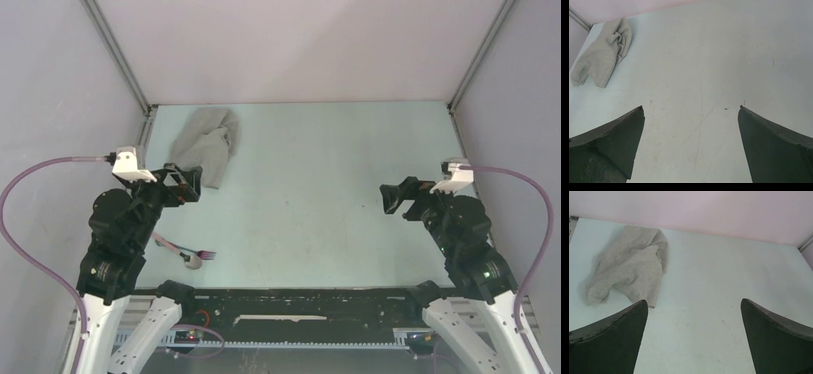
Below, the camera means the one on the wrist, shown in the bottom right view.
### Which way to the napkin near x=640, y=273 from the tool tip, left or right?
Left.

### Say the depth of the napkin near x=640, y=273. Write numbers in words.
Fifty-one centimetres.

